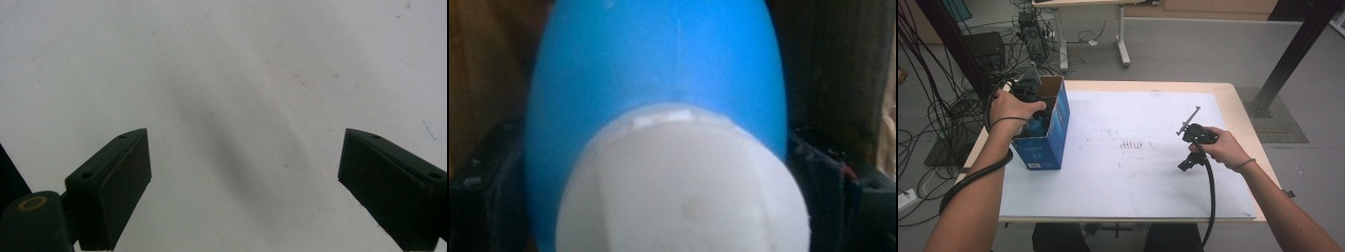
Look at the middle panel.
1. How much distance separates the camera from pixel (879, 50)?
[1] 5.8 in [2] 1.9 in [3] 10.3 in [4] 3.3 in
4
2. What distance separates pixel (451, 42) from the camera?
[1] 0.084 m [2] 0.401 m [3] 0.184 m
1
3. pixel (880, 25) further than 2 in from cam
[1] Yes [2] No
1
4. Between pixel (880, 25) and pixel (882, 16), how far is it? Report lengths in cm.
0.2 cm.
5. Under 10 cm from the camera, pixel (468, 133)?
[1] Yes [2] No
1
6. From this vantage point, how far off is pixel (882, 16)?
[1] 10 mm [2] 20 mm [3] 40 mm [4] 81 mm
4
